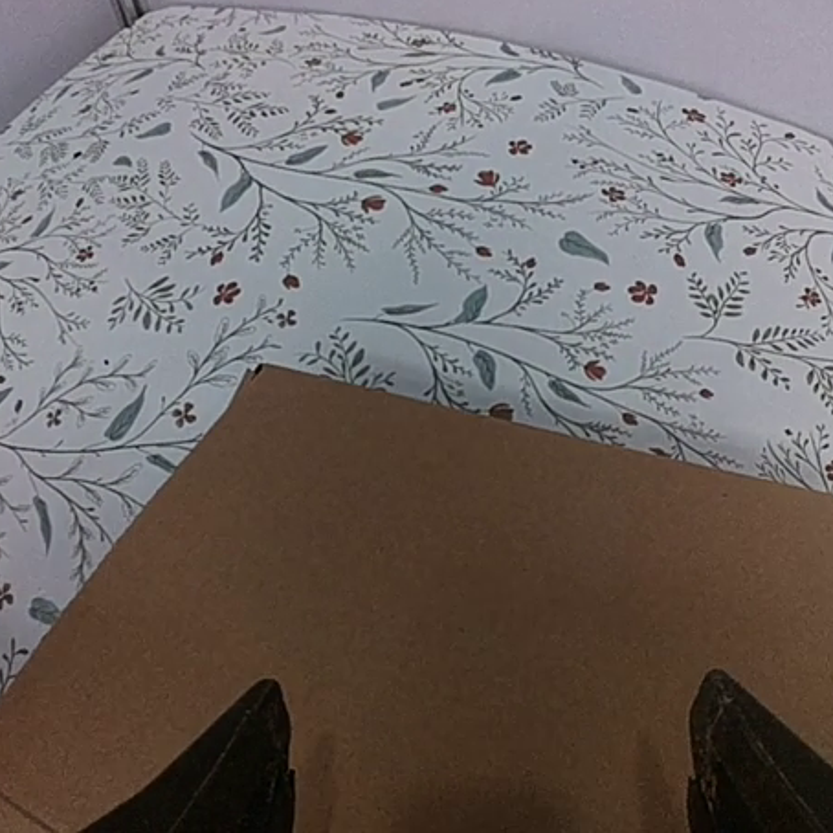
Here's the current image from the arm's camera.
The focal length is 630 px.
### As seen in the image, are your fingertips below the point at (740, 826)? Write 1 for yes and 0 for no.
0.

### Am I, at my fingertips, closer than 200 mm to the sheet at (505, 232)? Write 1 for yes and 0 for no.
0

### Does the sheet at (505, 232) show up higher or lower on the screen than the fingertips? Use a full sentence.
In the picture, the sheet at (505, 232) appears higher than the fingertips.

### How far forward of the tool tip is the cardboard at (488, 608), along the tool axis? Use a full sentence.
In the gripper's forward direction, the gap from the tips to the cardboard measures 67 mm.

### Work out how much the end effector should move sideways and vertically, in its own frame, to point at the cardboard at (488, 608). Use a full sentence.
To line the gripper up with the cardboard at (488, 608) in its own frame, it should move 1 mm to the right and 42 mm down.

